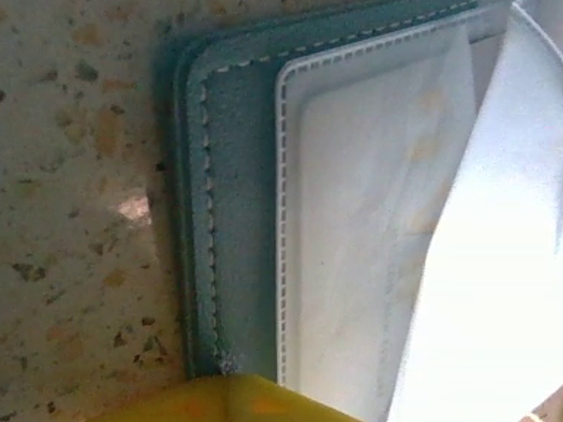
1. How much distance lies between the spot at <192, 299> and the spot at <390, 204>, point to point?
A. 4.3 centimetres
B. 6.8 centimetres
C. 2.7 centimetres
A
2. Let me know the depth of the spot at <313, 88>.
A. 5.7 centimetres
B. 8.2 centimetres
B
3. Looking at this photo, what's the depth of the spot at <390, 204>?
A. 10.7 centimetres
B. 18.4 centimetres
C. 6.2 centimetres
A
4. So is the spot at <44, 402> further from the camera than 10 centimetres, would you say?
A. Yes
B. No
B
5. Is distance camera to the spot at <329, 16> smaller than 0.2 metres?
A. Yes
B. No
A
